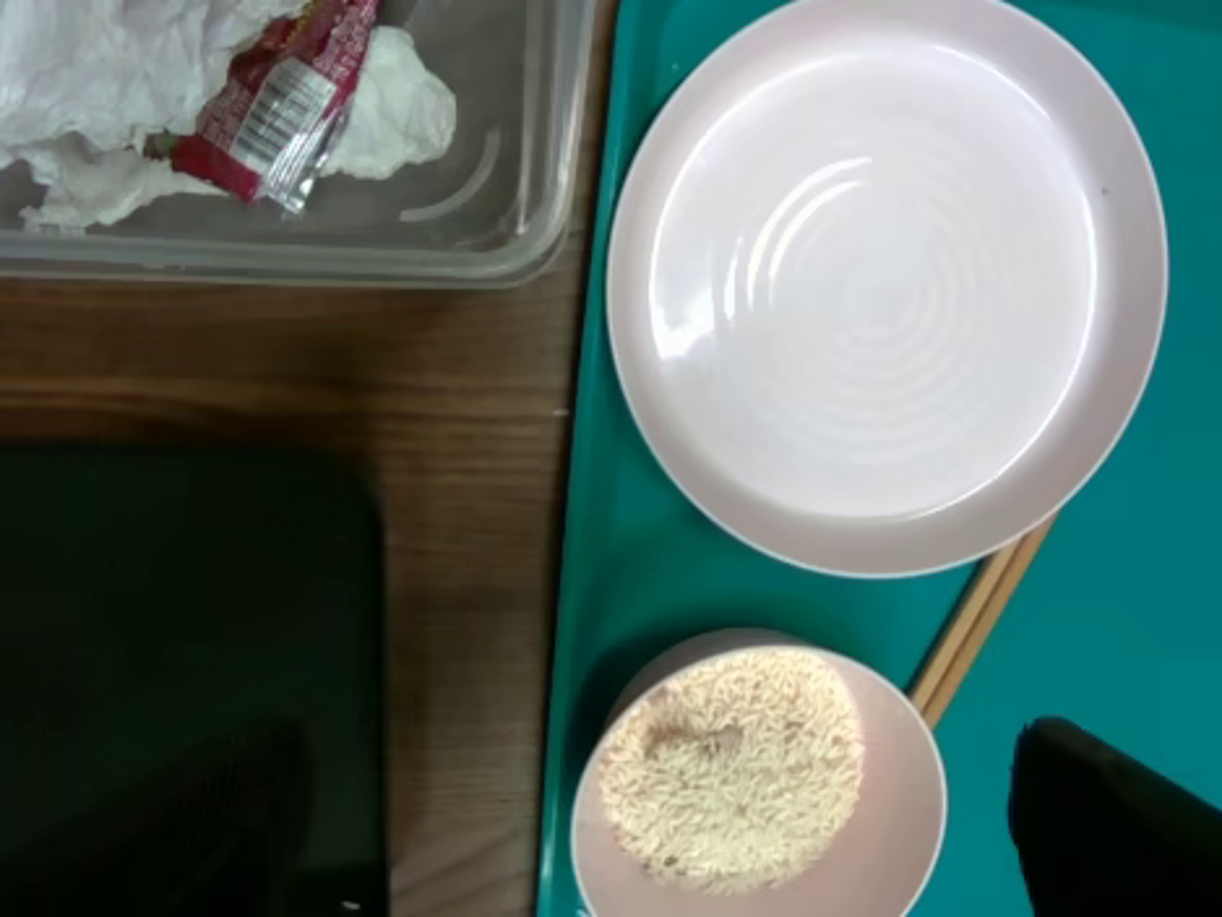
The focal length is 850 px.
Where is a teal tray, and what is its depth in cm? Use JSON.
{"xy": [1176, 626], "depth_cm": 32.7}
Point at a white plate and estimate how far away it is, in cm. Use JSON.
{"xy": [887, 264], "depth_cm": 28.2}
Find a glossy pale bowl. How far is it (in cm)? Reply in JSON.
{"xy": [868, 876], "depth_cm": 28.8}
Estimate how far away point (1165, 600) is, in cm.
32.4
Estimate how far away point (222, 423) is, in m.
0.265
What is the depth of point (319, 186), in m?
0.250
